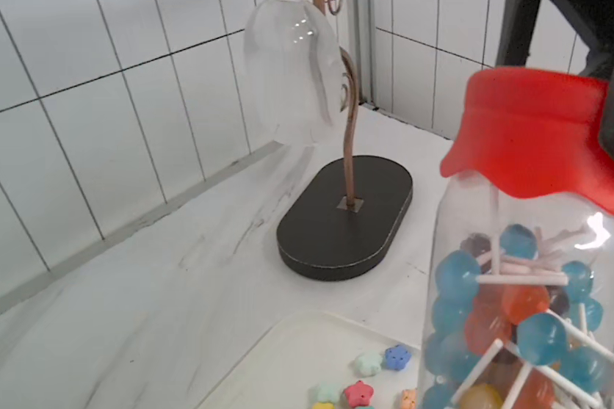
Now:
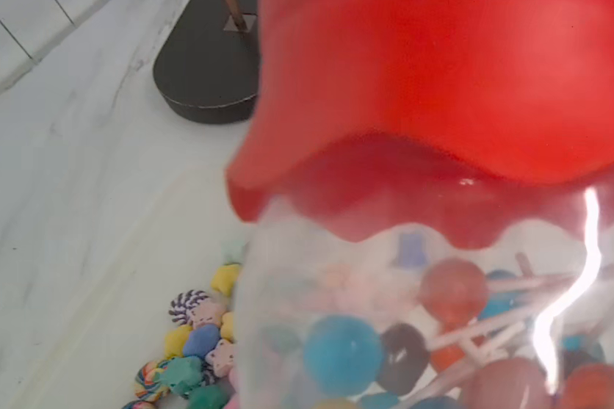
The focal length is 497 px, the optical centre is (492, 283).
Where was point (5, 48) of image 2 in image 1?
[152, 193]
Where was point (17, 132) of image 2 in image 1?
[150, 261]
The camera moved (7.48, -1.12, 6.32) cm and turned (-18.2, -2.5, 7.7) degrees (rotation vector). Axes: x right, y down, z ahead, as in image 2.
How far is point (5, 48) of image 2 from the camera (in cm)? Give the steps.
In image 1: (152, 193)
Lens distortion: small, but non-square pixels can throw off triangulation
Depth ≈ 46.4 cm
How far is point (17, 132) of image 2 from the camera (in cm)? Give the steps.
In image 1: (150, 261)
Lens distortion: small, but non-square pixels can throw off triangulation
Depth ≈ 42.0 cm
